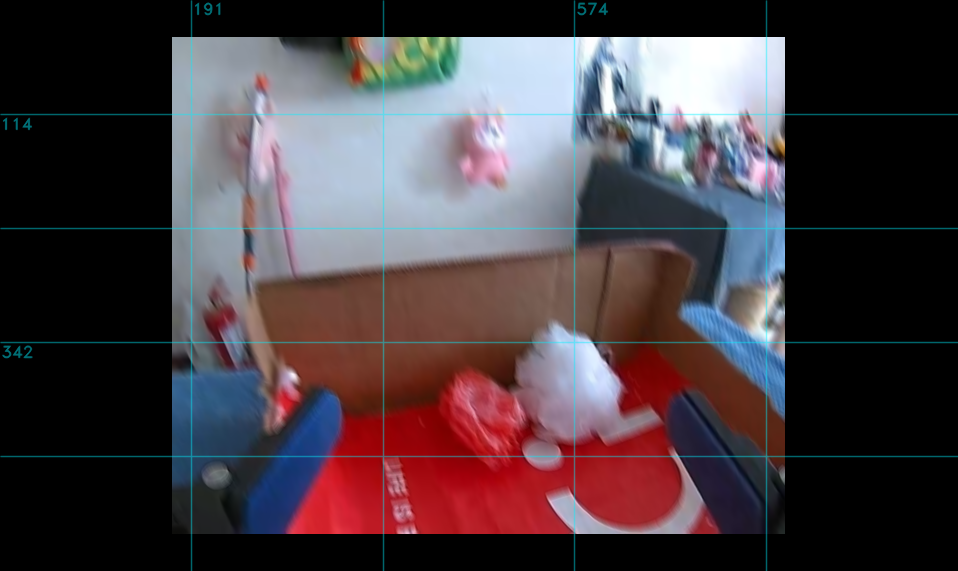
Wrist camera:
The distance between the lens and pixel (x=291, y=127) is 41.6 inches.
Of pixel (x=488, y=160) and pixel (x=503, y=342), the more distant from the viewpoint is pixel (x=488, y=160).
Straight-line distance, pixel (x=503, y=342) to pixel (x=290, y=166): 42.5 inches.
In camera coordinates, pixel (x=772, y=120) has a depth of 59.8 inches.
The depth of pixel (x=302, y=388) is 11.7 inches.
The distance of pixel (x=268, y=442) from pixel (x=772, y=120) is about 91.5 inches.
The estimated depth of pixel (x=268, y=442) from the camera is 3.1 inches.
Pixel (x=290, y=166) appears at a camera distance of 43.8 inches.
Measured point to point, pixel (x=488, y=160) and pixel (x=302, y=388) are 40.9 inches apart.
